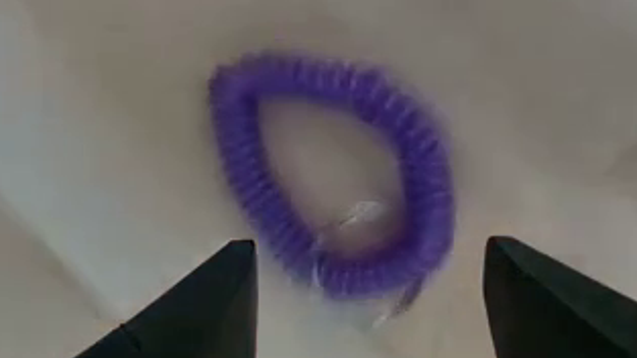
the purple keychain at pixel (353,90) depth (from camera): 12 cm.
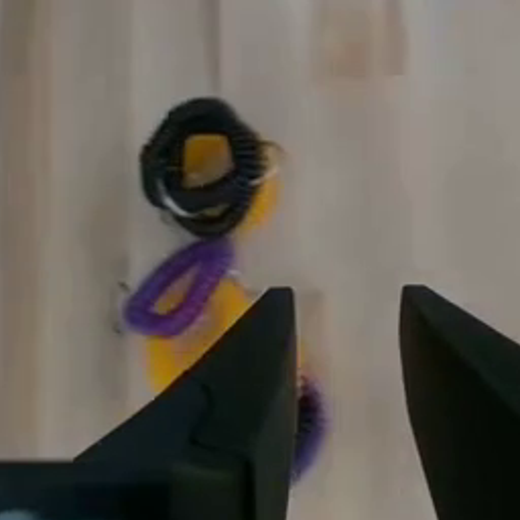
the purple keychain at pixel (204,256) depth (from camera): 29 cm.
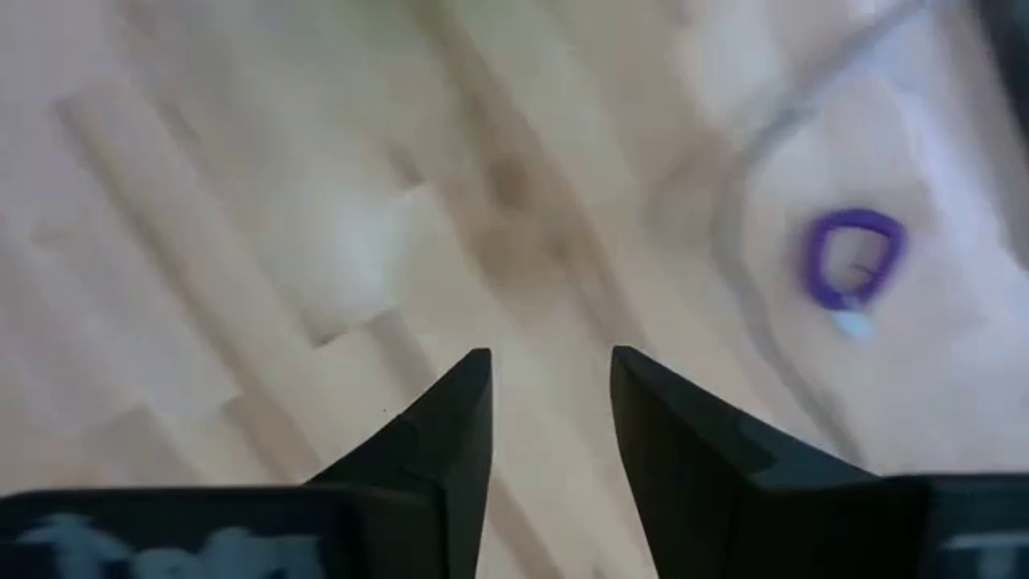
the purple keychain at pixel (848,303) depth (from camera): 27 cm.
